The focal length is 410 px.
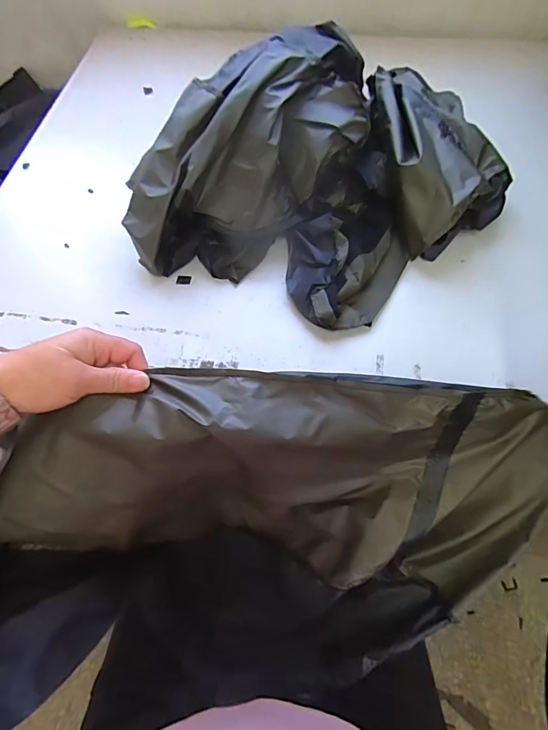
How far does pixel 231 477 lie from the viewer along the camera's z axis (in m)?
0.375

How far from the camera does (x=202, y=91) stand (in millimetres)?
508

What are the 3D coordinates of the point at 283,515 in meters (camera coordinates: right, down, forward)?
(0.010, 0.152, 0.412)

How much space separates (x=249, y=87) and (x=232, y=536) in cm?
51.4

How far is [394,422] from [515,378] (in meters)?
0.223

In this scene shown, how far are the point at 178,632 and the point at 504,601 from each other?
37.11 inches

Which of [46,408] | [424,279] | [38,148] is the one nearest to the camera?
[46,408]

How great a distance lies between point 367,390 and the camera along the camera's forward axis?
339mm

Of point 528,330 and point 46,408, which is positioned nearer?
point 46,408

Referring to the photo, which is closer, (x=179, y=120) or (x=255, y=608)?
(x=255, y=608)

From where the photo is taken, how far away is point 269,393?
0.345m

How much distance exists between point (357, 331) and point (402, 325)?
5.8cm

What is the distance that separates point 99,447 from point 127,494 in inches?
1.95

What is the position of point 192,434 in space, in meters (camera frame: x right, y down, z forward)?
(-0.066, 0.057, 0.331)

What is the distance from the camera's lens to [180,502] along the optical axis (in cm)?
40.2

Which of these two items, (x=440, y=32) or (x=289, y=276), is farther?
(x=440, y=32)

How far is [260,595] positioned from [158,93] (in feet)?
2.777

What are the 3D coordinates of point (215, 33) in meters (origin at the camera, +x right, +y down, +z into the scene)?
(-0.121, -0.687, 0.847)

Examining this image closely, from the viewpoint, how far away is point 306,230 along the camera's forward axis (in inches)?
21.43

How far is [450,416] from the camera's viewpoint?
354 mm

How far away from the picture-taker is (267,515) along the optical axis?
1.367 feet

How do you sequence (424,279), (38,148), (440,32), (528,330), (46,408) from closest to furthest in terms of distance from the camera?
(46,408), (528,330), (424,279), (38,148), (440,32)

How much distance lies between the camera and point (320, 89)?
0.534 meters
